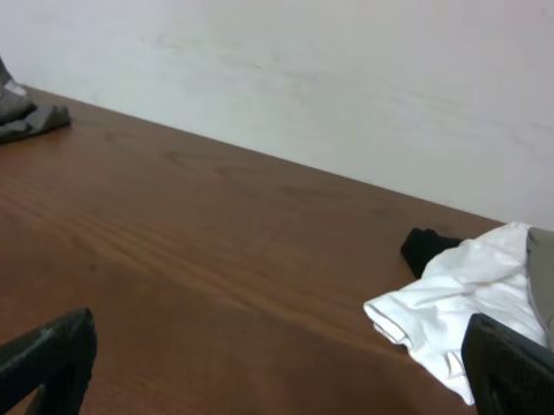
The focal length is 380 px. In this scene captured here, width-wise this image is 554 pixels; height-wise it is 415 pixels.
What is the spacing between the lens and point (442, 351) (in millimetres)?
320

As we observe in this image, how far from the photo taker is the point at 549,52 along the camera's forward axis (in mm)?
469

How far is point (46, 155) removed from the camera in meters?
0.518

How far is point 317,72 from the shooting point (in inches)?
22.28

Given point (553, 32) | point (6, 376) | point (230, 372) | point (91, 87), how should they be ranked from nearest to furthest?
1. point (6, 376)
2. point (230, 372)
3. point (553, 32)
4. point (91, 87)

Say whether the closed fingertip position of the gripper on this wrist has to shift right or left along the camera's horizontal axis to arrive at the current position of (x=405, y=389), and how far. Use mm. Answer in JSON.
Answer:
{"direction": "right", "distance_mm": 101}

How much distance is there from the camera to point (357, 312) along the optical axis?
1.166 feet

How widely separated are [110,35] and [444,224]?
63.2 centimetres

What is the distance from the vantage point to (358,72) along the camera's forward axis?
1.799 feet

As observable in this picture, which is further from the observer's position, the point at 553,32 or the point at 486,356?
the point at 553,32

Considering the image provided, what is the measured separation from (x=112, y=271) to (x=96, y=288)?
0.98 inches

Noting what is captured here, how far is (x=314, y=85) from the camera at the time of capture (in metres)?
0.576

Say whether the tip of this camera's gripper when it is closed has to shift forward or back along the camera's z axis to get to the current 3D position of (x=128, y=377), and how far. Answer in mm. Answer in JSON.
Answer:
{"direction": "forward", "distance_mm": 167}

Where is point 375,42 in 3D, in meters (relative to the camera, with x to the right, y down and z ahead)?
(0.139, -0.234, 0.525)

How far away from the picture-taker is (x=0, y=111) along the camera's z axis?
20.70 inches

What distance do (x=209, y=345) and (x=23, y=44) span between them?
728mm

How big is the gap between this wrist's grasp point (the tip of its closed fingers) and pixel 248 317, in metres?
0.243

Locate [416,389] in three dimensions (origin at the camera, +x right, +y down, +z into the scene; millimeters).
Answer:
(110, 144, 294)

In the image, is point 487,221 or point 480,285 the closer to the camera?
point 480,285

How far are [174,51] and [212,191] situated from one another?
10.95 inches

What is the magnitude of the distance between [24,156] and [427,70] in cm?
56.6

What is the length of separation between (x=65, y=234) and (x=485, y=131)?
553 millimetres

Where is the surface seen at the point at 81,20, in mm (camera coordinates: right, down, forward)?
(-342, -328, 649)

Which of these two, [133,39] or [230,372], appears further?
[133,39]

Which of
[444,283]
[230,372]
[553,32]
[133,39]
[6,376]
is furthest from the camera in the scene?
[133,39]

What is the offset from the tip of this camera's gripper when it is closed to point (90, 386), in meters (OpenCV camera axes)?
(-0.126, 0.087, 0.157)

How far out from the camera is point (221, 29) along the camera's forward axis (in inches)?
22.94
